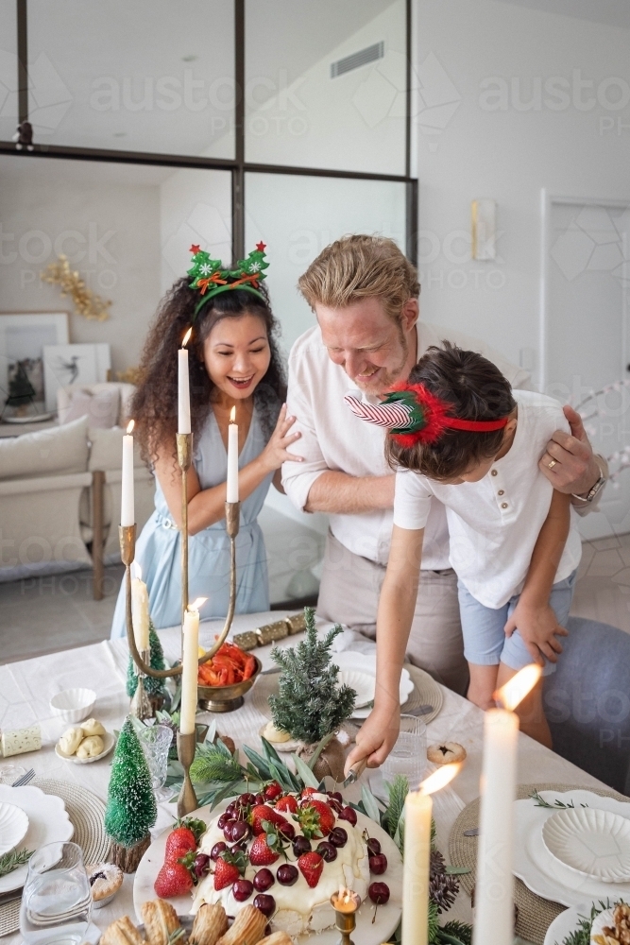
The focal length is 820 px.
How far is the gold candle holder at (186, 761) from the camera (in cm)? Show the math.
Endpoints: (187, 733), (187, 814)
Actual span ≈ 9.5 cm
Span in pixels = 814 - 733 = 81 px
Distance = focal length · actual span / span in pixels = 820 · 9.5 / 81 = 96.2 cm
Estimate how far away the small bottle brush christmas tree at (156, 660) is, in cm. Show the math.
Endpoints: (150, 620), (164, 708)
Actual span ≈ 14.5 cm
Span in pixels = √((164 - 150)² + (708 - 620)²) = 89 px
Distance = focal length · actual span / span in pixels = 820 · 14.5 / 89 = 133.6 cm
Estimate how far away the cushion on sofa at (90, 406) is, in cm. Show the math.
Endpoints: (57, 403), (120, 403)
Actual span ≈ 22.1 cm
Span in pixels = 120 - 57 = 63 px
Distance = focal length · actual span / span in pixels = 820 · 22.1 / 63 = 287.7 cm
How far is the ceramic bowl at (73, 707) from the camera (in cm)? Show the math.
Endpoints: (49, 702), (94, 702)
Actual span ≈ 7.6 cm
Span in pixels = 94 - 49 = 45 px
Distance = focal length · actual span / span in pixels = 820 · 7.6 / 45 = 138.5 cm
